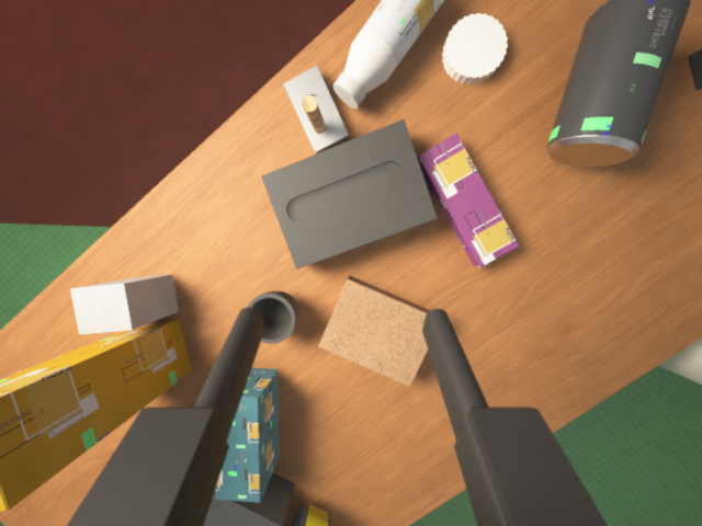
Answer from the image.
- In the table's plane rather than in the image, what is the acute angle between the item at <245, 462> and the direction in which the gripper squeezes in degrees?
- about 90 deg
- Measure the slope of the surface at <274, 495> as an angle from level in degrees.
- about 90 deg
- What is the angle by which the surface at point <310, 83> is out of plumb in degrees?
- about 90 deg
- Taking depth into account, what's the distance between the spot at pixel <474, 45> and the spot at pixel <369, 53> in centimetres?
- about 10.9 centimeters
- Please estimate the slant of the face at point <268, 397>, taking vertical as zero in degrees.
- about 0 deg
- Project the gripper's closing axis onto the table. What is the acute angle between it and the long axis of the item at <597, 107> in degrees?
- about 77 deg
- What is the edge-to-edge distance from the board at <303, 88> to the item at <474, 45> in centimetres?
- about 11.7 centimeters
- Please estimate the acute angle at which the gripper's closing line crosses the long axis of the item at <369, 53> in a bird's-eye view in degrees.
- about 53 deg
